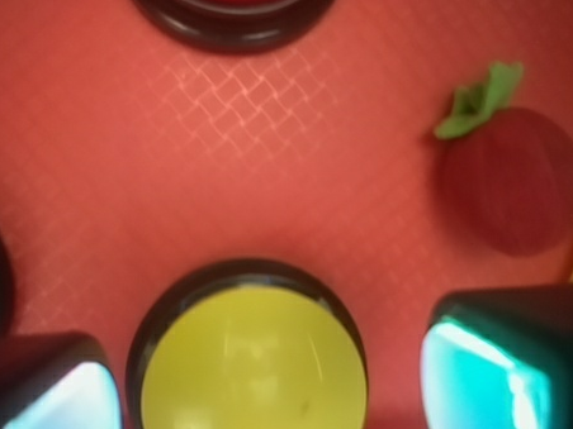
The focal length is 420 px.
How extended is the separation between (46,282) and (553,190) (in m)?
0.181

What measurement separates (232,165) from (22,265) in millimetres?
87

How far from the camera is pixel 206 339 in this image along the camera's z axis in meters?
0.126

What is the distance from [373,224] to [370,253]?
12 millimetres

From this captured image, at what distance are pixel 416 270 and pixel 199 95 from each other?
11.2 centimetres

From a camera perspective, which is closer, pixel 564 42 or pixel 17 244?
pixel 17 244

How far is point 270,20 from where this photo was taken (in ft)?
0.467

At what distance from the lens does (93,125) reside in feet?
0.490

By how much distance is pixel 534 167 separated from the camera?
0.134 m

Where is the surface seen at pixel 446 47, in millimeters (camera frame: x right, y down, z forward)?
(66, -68, 169)

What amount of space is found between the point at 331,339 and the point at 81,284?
9.5 cm

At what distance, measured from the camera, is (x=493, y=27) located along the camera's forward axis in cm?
17.1

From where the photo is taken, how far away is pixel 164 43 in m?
0.151

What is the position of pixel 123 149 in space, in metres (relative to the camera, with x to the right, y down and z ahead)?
(-0.060, -0.024, 0.152)

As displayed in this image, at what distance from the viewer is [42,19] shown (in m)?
0.142

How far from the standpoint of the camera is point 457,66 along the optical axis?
0.558 ft

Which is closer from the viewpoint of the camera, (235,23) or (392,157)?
(235,23)

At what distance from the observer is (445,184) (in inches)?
6.31

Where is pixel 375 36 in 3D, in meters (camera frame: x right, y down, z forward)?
(0.035, -0.071, 0.163)
